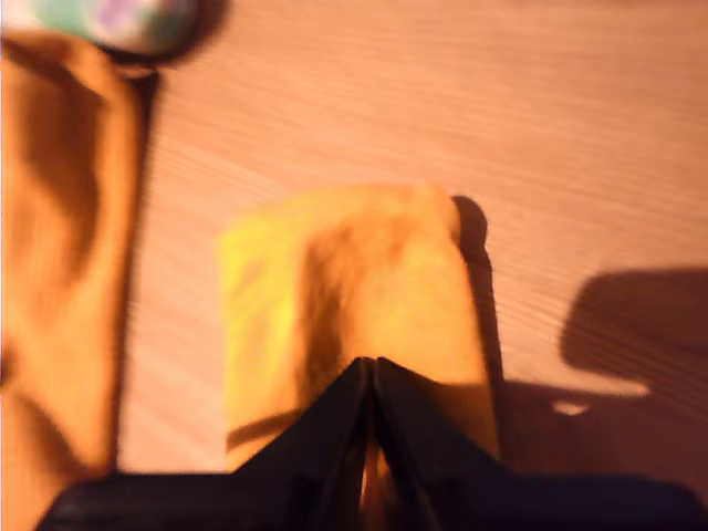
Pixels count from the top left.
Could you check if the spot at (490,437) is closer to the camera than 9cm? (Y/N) N
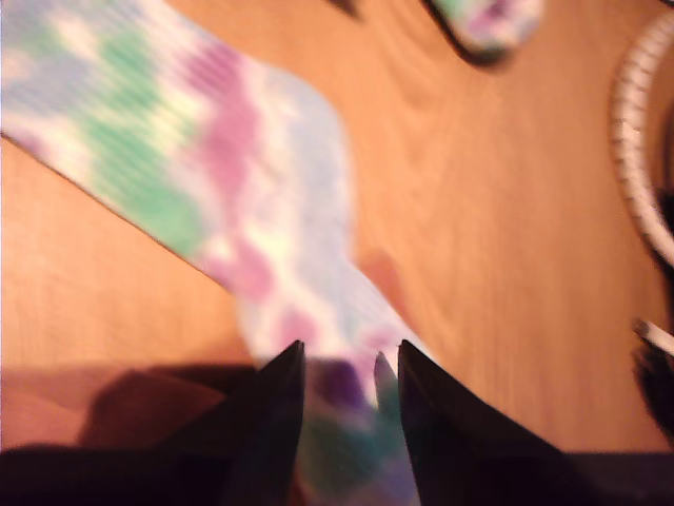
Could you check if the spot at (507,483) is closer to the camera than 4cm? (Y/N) N
